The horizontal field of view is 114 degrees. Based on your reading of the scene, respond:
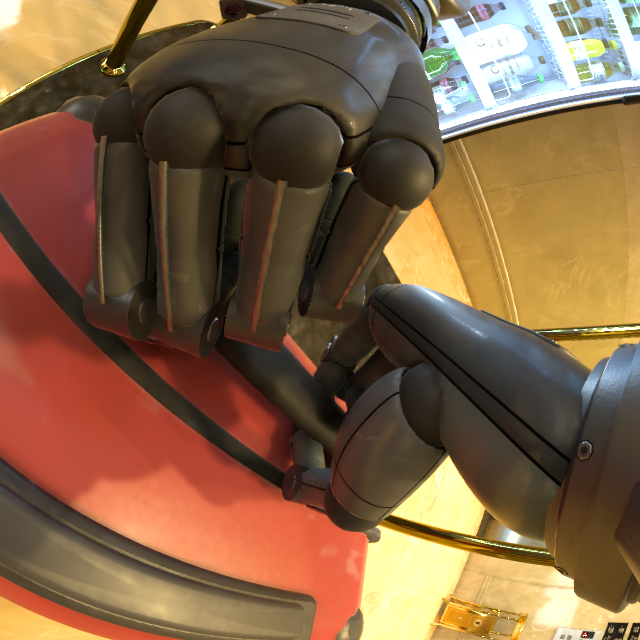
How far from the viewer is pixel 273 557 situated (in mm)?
129

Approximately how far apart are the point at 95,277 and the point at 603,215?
1926 mm

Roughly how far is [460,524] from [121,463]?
8.645ft

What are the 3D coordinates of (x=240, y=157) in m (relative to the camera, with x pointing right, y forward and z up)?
(-0.016, 0.058, 0.033)

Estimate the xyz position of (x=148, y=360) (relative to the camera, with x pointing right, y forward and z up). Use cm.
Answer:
(-6.9, 11.6, -1.6)

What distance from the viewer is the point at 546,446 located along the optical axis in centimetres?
4.8

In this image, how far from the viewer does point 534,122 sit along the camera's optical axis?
103.5 centimetres

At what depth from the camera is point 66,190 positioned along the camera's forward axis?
0.318ft

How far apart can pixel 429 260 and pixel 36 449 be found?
165.7 centimetres

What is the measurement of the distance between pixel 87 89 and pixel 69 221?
45.9cm

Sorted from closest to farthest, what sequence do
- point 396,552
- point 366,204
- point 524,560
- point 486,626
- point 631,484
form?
1. point 631,484
2. point 366,204
3. point 524,560
4. point 396,552
5. point 486,626

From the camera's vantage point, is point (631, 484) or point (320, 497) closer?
point (631, 484)

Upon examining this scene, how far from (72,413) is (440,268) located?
1769mm

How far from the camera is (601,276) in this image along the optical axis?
1360 millimetres

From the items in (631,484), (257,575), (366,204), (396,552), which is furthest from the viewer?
(396,552)

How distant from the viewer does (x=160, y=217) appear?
6.3cm

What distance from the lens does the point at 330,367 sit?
0.18m

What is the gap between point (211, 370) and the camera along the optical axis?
145mm

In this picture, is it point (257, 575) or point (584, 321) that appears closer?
point (257, 575)

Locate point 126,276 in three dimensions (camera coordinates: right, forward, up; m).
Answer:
(-0.053, 0.076, 0.012)

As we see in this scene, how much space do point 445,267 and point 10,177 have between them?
1.86m

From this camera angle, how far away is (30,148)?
0.08 m

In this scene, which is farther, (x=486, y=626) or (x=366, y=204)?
(x=486, y=626)
